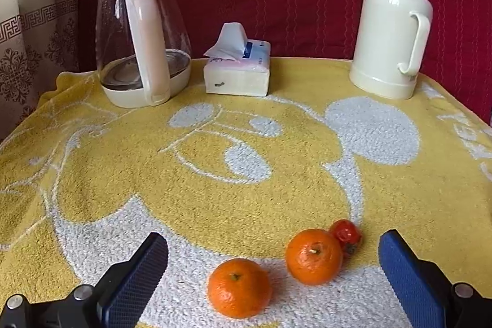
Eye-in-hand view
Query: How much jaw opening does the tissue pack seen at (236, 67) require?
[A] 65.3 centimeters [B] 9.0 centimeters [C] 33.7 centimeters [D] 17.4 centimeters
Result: [B]
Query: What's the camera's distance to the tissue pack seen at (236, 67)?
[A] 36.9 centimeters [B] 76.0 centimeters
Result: [A]
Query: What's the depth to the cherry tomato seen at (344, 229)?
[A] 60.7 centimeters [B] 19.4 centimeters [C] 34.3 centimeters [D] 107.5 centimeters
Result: [B]
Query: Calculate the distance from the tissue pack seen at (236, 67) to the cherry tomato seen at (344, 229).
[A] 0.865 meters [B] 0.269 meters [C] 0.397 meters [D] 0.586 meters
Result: [B]
